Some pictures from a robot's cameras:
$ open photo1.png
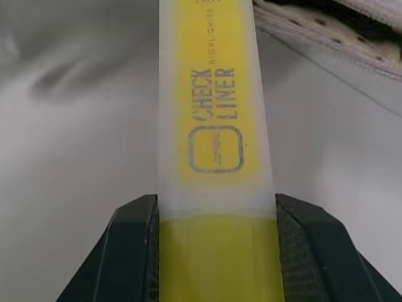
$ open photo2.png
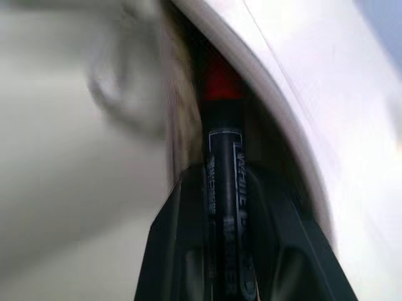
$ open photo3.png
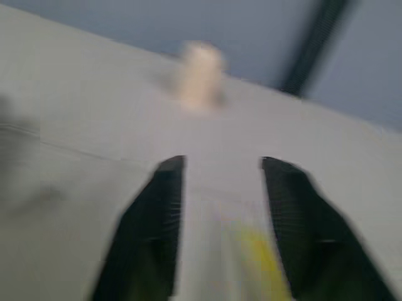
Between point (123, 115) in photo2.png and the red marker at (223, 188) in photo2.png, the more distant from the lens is point (123, 115) in photo2.png.
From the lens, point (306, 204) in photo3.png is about 0.069 meters away.
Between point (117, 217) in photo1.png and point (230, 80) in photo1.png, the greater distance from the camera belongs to point (230, 80) in photo1.png.
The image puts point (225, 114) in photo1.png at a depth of 0.100 meters.
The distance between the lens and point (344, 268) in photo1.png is 0.067 meters.
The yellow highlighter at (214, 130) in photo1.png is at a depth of 0.098 meters.
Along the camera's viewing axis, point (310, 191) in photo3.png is 0.073 meters out.
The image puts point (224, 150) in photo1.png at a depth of 0.095 meters.
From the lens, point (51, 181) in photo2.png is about 0.138 meters away.
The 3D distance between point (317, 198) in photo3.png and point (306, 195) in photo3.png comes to 0.003 meters.
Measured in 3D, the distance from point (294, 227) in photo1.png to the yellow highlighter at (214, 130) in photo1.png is 0.029 meters.
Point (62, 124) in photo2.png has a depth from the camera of 0.150 meters.
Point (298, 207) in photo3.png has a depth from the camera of 0.068 meters.
